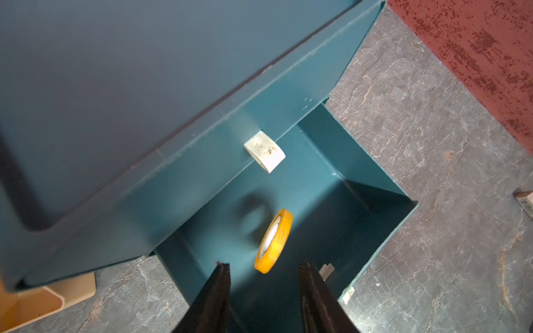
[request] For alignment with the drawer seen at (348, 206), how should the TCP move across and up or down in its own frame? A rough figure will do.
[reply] It's 4in right and 2in down.
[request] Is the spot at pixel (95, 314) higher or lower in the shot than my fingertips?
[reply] In the shot, the spot at pixel (95, 314) appears lower than the fingertips.
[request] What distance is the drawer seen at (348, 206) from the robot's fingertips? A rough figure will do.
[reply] It's 6in.
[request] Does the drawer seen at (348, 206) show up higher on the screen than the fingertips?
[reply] Yes.
